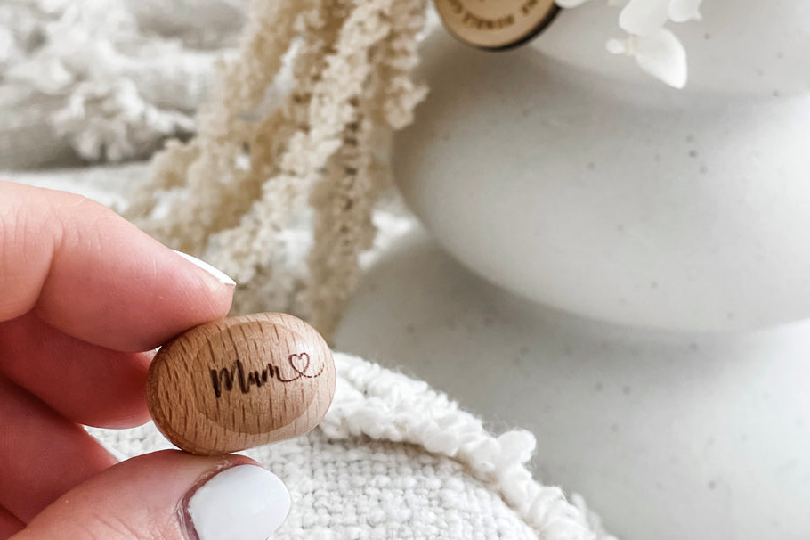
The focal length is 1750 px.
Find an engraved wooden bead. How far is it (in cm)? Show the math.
Location: (239, 383)
Edge pixels: (149, 404), (332, 363)
Size in pixels = √((332 - 149)² + (404 - 363)²) = 188 px
Real size ≈ 2.6 cm
Depth = focal length × real size / size in pixels = 1750 × 2.6 / 188 = 24.2 cm
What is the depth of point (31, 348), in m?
0.275
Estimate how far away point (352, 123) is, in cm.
35.3
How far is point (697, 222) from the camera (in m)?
0.312
